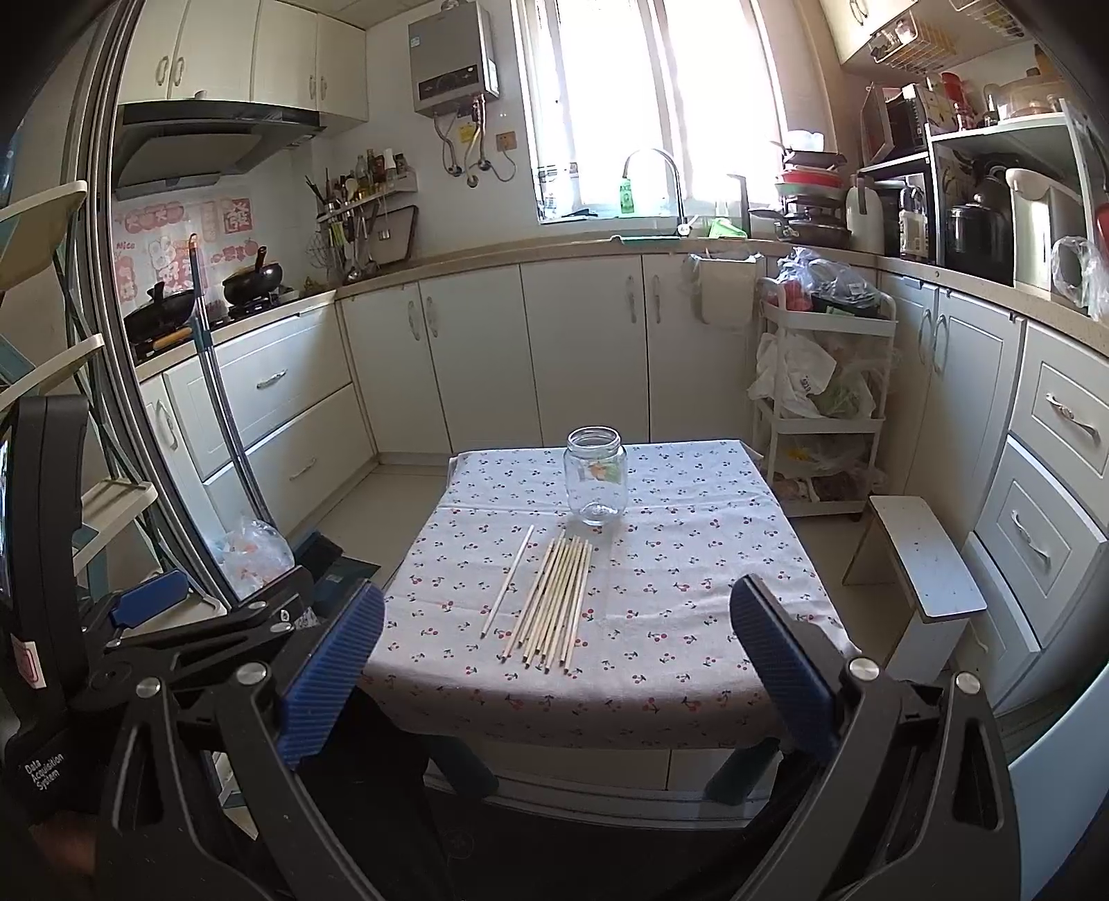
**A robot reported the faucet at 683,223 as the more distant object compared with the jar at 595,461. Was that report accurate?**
yes

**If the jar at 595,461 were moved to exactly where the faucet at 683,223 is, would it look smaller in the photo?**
yes

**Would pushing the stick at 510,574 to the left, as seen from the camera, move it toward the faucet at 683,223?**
no

